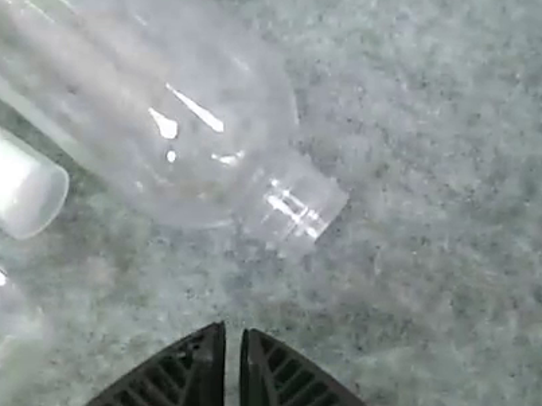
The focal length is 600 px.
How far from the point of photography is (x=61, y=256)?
13.8 cm

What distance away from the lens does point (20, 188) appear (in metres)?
0.12

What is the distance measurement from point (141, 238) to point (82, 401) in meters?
0.04

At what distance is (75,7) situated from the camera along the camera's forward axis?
0.488ft

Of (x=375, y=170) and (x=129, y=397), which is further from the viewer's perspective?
(x=375, y=170)

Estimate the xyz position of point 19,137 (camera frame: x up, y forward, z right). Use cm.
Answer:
(1.5, 14.3, -5.8)

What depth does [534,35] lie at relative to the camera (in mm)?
151

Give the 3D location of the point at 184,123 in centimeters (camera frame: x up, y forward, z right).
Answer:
(1.9, 14.5, -2.0)

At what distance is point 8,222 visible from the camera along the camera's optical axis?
12.2 cm

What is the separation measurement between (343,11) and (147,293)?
8.2 cm

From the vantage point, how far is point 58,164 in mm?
142

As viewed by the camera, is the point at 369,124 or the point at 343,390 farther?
the point at 369,124

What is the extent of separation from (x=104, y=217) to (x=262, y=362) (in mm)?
52

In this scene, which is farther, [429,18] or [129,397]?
[429,18]

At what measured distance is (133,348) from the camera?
5.29 inches

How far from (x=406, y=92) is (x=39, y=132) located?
0.09 meters

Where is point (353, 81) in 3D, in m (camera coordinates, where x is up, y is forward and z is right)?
(0.029, 0.148, 0.020)

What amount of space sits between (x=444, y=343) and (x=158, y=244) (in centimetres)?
7.0

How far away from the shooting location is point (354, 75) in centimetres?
14.8

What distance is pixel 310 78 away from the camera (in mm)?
148

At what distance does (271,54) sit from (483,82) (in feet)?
0.17
